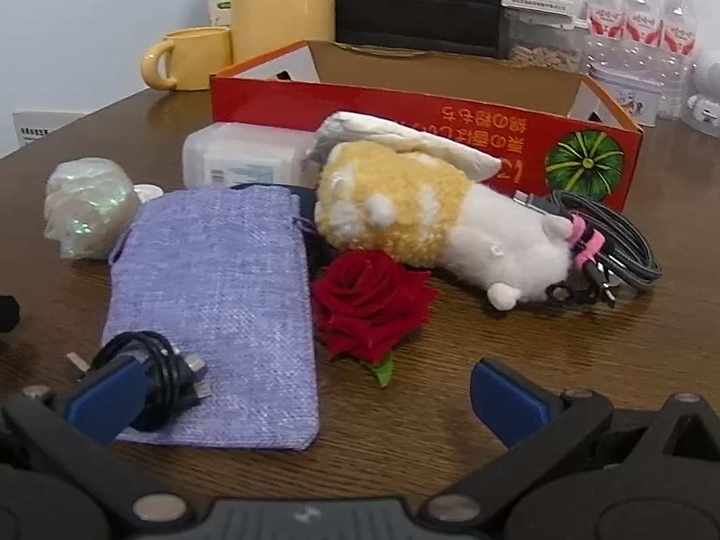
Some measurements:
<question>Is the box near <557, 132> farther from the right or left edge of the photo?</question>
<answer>left</answer>
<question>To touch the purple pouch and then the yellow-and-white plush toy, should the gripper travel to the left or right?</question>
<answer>right</answer>
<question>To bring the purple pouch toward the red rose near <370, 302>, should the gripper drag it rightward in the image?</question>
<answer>yes</answer>
